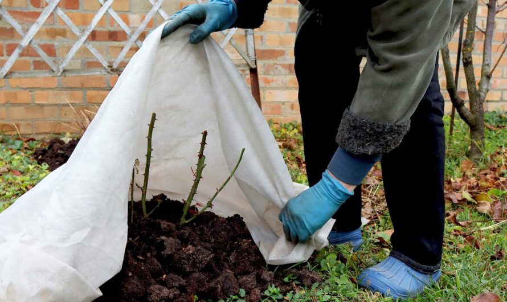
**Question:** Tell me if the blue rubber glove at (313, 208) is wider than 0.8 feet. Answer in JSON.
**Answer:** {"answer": false}

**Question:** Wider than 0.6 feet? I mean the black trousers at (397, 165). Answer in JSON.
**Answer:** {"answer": true}

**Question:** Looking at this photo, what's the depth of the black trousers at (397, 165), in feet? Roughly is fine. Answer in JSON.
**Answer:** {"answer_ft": 7}

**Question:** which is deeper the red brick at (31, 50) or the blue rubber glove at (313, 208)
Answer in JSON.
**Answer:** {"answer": "red brick"}

